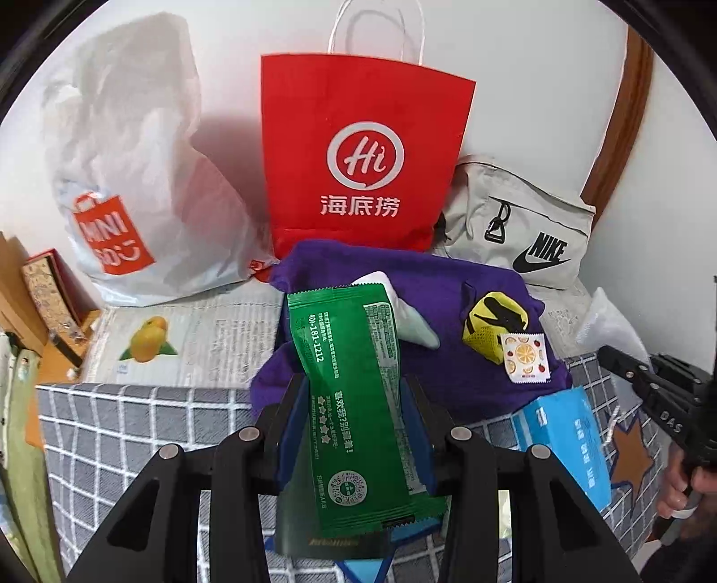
depth check: pixel (x=204, y=415) beyond pixel (x=465, y=137)? Answer yes or no.
no

What's the range from the camera to pixel (x=147, y=222)? No need to be exact.
19 centimetres

What is the Euclidean distance between pixel (x=567, y=210) and pixel (x=496, y=205)? No need to be exact.
17 centimetres

At what distance from the camera does pixel (x=496, y=205) appear? No need to be exact.
34 centimetres

